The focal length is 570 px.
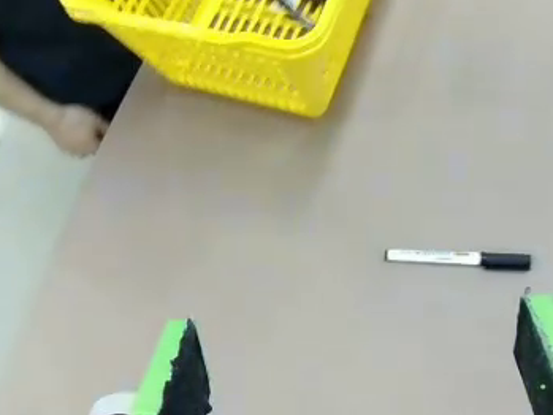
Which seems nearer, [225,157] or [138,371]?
[138,371]

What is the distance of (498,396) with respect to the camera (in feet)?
1.54

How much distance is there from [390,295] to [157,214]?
252mm

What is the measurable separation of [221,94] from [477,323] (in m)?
0.36

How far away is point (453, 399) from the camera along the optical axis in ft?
1.57

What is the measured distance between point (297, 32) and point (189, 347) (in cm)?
53.6

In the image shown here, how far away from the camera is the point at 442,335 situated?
49.7cm

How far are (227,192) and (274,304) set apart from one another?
126 millimetres

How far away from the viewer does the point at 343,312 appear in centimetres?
52.4

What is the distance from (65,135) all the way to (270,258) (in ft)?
1.44

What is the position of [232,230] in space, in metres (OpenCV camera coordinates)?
(-0.044, 0.023, 0.572)

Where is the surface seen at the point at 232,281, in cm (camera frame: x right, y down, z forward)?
(-4.4, 7.2, 55.6)

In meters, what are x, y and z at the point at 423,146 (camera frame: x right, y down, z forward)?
(0.146, -0.060, 0.554)

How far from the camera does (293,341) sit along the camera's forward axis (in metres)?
0.53

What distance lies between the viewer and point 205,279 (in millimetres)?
563

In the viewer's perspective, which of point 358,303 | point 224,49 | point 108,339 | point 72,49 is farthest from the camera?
point 72,49

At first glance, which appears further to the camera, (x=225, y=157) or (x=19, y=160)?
(x=19, y=160)

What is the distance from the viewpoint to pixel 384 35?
60.0 centimetres

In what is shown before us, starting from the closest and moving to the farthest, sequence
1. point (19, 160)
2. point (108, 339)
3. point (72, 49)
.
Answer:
point (108, 339)
point (72, 49)
point (19, 160)

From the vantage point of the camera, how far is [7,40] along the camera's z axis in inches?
27.05

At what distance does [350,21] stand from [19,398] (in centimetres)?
52.7

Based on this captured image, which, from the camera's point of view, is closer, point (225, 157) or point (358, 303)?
point (358, 303)

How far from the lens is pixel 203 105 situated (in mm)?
622
